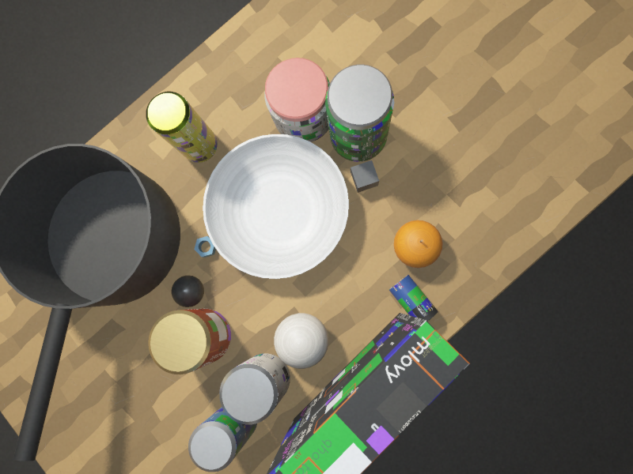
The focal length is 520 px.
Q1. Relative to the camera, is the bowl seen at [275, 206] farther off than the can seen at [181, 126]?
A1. yes

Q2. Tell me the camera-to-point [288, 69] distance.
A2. 64.2cm

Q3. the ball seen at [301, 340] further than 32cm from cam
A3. yes

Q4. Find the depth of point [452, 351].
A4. 43.5cm

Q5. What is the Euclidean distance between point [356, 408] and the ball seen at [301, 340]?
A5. 20.1cm

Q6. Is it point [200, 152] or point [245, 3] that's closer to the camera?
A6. point [200, 152]

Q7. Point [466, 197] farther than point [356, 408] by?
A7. 27.0cm

